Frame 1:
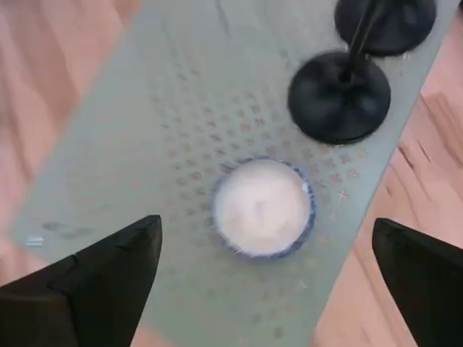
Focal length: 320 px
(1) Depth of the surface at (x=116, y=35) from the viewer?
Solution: 44.7 centimetres
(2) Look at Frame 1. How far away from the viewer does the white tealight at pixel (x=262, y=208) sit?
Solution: 18.3 centimetres
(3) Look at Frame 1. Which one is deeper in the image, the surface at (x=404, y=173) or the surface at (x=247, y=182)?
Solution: The surface at (x=404, y=173)
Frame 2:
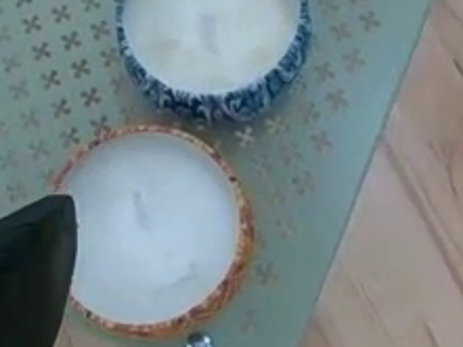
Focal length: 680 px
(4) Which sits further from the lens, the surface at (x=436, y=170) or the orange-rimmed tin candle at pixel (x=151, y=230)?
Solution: The surface at (x=436, y=170)
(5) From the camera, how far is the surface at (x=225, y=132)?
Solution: 23.4 centimetres
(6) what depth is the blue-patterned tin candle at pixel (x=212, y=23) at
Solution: 20.8 centimetres
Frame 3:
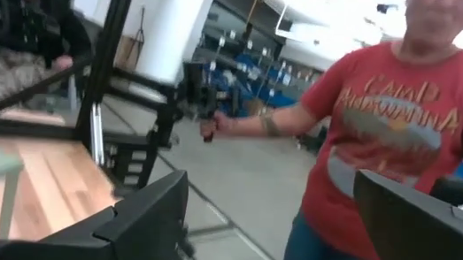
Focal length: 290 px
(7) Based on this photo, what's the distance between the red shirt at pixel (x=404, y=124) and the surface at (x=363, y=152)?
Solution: 11.2 centimetres
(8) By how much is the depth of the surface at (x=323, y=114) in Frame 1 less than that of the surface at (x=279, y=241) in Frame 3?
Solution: 236.1 centimetres
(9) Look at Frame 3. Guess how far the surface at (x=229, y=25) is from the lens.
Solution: 504.8 centimetres
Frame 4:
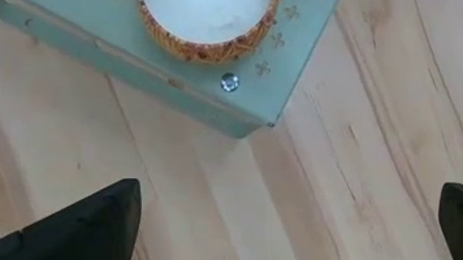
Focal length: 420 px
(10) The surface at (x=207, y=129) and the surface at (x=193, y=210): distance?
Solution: 6.8 centimetres
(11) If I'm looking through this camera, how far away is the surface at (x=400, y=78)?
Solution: 36.5 centimetres
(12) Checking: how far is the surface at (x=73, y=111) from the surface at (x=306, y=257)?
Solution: 22.9 centimetres
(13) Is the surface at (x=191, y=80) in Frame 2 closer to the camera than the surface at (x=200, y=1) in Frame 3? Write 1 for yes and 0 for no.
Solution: 1
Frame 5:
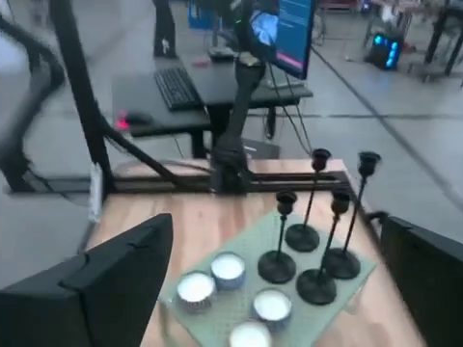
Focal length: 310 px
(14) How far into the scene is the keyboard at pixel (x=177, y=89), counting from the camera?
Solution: 141.7 centimetres
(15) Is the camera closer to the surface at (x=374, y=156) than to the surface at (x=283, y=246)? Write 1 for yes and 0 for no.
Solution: 1
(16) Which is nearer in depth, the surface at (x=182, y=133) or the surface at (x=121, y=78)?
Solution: The surface at (x=182, y=133)
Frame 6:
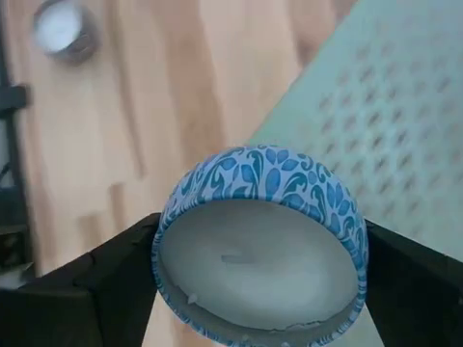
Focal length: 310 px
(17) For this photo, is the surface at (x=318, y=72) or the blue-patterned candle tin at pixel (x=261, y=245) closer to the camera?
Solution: The blue-patterned candle tin at pixel (x=261, y=245)
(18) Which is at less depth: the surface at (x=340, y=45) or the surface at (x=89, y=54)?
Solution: The surface at (x=340, y=45)
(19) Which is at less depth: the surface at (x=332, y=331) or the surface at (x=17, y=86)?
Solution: The surface at (x=332, y=331)
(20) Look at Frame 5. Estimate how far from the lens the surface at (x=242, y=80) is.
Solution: 91.1 centimetres
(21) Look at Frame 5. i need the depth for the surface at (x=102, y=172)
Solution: 90.9 centimetres
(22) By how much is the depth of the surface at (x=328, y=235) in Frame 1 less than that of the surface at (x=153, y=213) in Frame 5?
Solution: 68.2 centimetres
